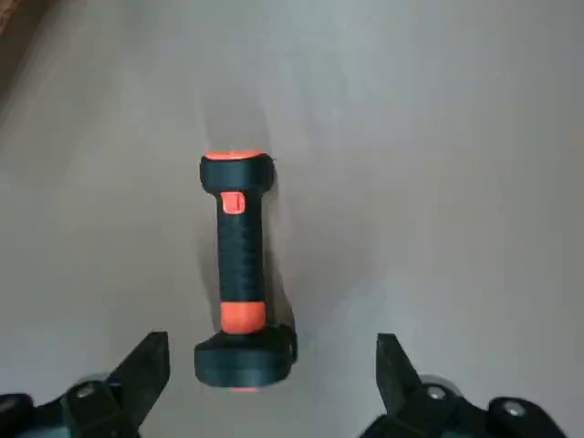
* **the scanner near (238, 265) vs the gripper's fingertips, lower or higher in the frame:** higher
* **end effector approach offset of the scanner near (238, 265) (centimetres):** 9
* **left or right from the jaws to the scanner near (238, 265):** left
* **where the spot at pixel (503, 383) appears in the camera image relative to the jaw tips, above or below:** below
